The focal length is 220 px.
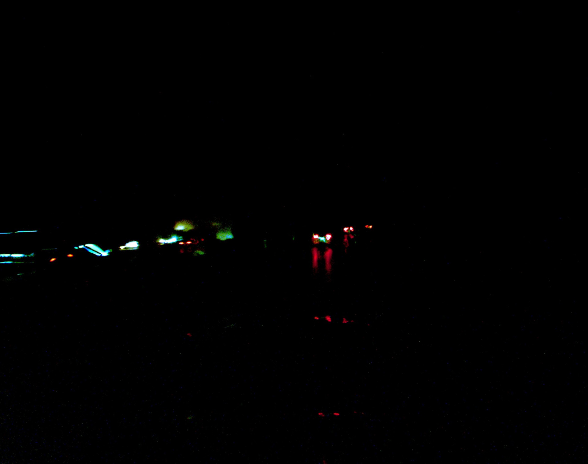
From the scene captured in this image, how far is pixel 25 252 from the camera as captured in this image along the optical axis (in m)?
25.5

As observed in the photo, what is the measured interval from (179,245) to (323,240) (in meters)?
29.0

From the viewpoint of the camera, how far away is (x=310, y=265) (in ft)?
31.9

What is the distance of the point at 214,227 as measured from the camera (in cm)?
1047

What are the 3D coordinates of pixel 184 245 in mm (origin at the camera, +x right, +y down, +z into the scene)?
(-19492, 2463, 37842)

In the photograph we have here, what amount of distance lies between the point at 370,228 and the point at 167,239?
184ft

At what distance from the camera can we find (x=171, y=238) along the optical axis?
9941 millimetres

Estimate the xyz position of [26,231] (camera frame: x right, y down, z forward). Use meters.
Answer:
(-32.11, 0.14, 26.02)

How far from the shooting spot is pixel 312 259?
11.4 m

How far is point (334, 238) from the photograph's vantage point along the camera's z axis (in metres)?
19.5

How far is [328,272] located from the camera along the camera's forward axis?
8.20 meters

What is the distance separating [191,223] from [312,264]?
593 centimetres

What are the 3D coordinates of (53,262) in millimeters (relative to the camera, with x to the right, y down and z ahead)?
(-15688, 2019, 14101)

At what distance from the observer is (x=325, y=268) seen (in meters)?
8.80

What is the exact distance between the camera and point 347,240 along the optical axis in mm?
44041
